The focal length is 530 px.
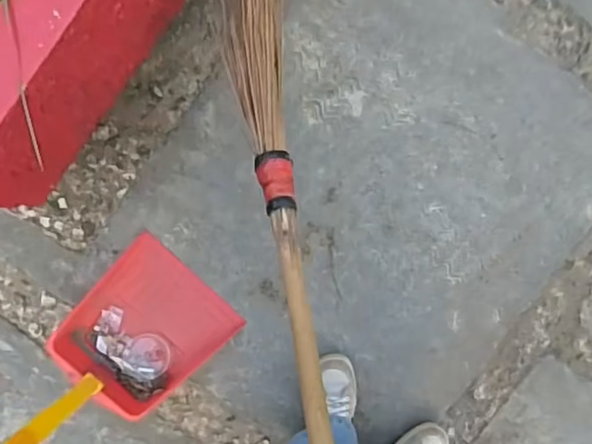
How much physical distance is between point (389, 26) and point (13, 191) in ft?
2.474

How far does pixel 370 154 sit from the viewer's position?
111.0 cm

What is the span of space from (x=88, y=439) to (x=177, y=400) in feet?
0.639

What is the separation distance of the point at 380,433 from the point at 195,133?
2.437ft

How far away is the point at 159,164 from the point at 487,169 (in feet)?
2.218

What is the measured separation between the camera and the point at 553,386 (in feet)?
3.674

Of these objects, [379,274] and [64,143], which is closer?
[64,143]

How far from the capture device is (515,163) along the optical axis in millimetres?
1115

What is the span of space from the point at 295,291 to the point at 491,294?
648 millimetres

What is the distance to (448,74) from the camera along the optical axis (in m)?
1.111

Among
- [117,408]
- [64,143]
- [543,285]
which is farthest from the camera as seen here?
[543,285]

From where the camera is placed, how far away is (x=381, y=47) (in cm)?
111.1

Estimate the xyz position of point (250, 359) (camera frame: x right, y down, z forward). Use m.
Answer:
(-0.094, 0.294, 1.121)

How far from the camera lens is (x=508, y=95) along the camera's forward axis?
1114 mm

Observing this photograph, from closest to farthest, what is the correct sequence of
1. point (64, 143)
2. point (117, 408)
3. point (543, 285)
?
1. point (64, 143)
2. point (117, 408)
3. point (543, 285)

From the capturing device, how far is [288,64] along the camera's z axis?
1.106 meters

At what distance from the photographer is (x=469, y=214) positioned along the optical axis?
1118 millimetres

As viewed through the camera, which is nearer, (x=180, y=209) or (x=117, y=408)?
(x=117, y=408)

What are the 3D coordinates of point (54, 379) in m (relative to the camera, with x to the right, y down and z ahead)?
(-0.492, 0.328, 1.108)

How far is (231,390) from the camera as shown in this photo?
112.8 cm

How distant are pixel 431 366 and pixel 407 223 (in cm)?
31.6

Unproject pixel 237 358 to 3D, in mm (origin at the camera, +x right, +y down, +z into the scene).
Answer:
(-121, 292, 1119)

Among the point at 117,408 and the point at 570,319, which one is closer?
the point at 117,408
